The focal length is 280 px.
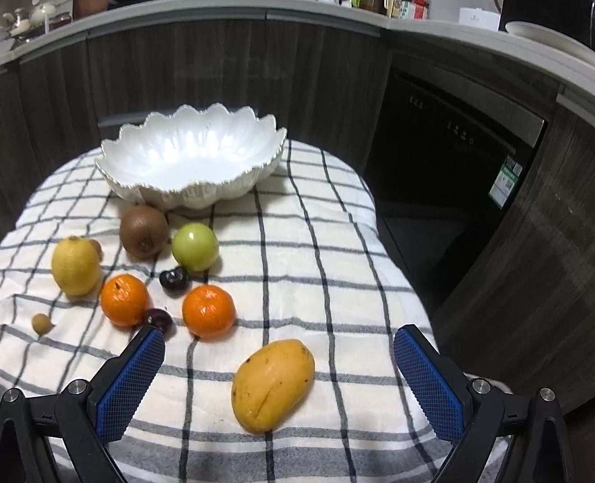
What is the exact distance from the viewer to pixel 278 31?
0.652 meters

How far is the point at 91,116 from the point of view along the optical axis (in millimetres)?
712

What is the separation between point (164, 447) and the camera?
0.143 metres

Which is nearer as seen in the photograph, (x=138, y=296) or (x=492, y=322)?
(x=138, y=296)

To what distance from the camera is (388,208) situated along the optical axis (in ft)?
2.721

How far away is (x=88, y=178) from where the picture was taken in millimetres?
376

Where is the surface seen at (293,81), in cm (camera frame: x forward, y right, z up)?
(77.5, -0.4, 50.4)

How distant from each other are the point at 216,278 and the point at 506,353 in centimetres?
50.5

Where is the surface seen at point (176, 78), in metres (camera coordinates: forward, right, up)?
(0.707, -0.371, 0.521)

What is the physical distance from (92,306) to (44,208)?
9.88 inches

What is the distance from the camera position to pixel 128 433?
142 mm

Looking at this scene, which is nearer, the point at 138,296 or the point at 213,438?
the point at 213,438

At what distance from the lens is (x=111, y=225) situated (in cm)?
30.0

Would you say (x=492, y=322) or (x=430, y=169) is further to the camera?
(x=430, y=169)

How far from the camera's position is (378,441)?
0.559 feet

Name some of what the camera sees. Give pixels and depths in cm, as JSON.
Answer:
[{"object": "empty bowl", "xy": [130, 188], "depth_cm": 27.1}, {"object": "mango", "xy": [273, 384], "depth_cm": 17.0}]

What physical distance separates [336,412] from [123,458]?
0.559 ft

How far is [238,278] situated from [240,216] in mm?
100
